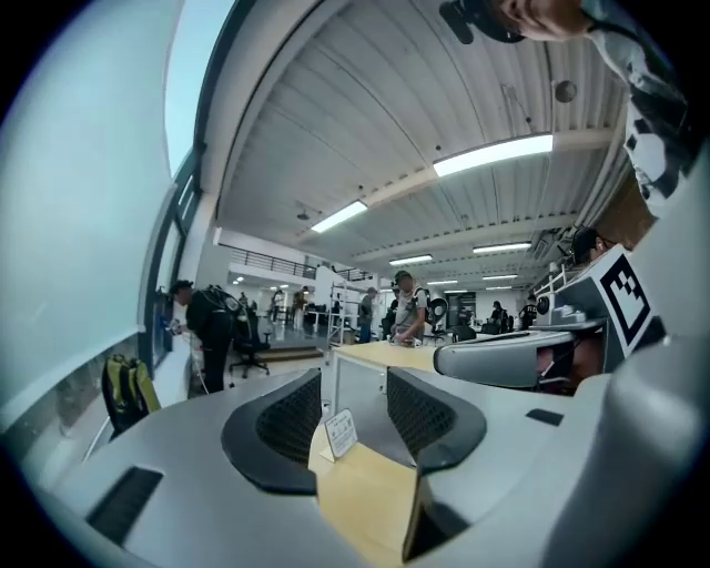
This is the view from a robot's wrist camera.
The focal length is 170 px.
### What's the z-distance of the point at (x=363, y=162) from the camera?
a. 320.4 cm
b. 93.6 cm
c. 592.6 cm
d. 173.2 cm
d. 173.2 cm

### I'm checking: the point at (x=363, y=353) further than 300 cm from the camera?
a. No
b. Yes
a. No

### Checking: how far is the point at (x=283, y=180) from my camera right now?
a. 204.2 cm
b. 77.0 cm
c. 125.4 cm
a. 204.2 cm

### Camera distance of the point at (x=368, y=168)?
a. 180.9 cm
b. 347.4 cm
a. 180.9 cm

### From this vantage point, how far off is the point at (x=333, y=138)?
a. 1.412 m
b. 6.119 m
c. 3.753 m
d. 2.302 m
a. 1.412 m

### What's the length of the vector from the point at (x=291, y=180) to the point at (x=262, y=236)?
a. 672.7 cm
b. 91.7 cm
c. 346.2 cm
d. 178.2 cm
d. 178.2 cm

